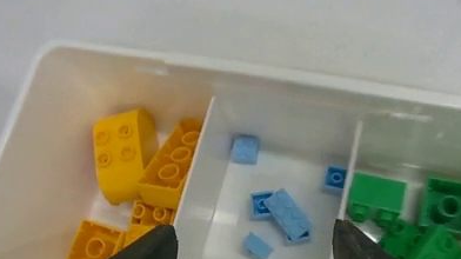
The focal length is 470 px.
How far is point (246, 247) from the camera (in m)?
0.289
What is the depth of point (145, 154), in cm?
30.2
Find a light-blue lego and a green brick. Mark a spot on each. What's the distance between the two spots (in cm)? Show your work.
Light-blue lego: pixel (259, 248), depth: about 28.8 cm
Green brick: pixel (452, 204), depth: about 27.9 cm
Gap across the image: about 11.9 cm
Depth gap = 28.8 - 27.9 = 0.9 cm
Total distance = sqrt(gap across the image^2 + depth gap^2) = sqrt(11.9^2 + 0.9^2) = 11.9 cm
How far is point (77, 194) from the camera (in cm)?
31.4
